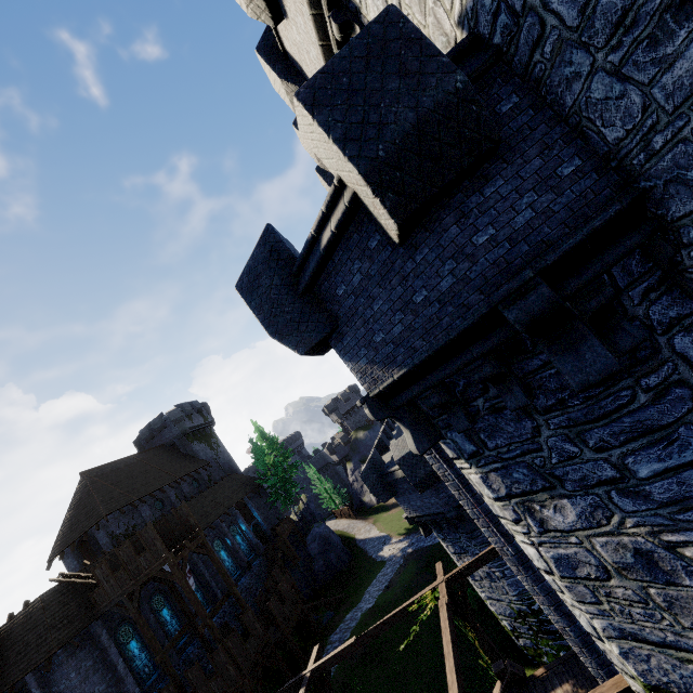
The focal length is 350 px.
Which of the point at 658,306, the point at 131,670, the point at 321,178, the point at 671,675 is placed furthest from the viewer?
the point at 131,670

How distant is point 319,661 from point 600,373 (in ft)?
49.5

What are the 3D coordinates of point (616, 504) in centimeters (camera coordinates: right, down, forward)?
(341, 199, 438)

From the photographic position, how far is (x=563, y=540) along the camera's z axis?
5180 millimetres

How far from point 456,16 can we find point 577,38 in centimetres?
165

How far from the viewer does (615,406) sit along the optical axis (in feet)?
13.1

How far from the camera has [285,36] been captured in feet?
26.8

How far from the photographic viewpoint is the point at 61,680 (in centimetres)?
1938

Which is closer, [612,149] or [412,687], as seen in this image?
[612,149]

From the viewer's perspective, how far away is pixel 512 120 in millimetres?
3766

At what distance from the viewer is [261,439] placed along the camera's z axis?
49.5m

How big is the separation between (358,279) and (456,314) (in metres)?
1.58

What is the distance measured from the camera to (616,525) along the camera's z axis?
14.8 feet

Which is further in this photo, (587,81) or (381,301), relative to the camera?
(381,301)

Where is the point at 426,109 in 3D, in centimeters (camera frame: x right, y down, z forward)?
(78, -233, 342)

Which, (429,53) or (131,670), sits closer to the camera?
(429,53)

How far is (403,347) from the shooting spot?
509 centimetres

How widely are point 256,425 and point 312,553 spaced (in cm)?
1884

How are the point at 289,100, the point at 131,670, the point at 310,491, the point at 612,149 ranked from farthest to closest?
the point at 310,491 > the point at 131,670 > the point at 289,100 > the point at 612,149

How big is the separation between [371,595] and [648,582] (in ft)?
102

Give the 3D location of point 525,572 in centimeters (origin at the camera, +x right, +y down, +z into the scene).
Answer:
(383, 483, 741)

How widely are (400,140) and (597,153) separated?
2.07 m

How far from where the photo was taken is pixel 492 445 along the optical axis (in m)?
5.36
